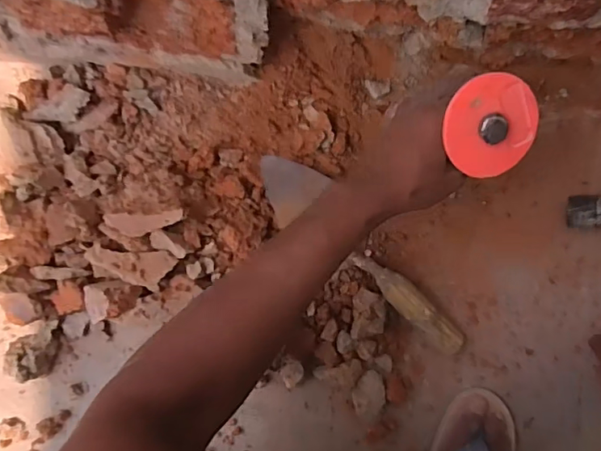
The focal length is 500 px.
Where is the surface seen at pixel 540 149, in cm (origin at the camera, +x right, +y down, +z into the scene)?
(28.9, -9.1, 56.7)

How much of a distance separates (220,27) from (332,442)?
0.47m

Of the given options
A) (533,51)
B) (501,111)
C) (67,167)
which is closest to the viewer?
(501,111)

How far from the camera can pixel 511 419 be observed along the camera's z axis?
1.789ft

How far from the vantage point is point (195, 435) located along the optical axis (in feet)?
1.17

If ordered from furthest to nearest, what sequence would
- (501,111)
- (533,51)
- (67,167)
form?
(67,167), (533,51), (501,111)

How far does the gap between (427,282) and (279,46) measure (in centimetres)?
30.9

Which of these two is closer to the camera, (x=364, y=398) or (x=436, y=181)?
(x=436, y=181)

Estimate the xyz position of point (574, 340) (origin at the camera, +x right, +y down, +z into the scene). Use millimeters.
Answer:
(338, 141, 551)

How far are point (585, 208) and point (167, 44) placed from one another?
0.47 m

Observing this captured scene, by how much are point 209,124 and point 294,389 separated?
32.1 centimetres

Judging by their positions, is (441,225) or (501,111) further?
(441,225)

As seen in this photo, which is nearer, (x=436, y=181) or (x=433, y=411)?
(x=436, y=181)

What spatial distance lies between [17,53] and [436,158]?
1.521ft

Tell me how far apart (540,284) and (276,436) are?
1.219 ft

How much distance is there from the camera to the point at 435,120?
375mm

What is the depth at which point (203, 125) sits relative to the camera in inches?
24.10

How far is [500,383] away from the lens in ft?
1.84

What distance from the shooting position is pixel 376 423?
0.57m

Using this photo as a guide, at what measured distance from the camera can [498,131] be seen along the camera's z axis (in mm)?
368

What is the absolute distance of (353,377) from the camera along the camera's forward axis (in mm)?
571

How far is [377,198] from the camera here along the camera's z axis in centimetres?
39.0

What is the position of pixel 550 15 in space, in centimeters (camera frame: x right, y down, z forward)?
(22.9, -19.0, 44.1)
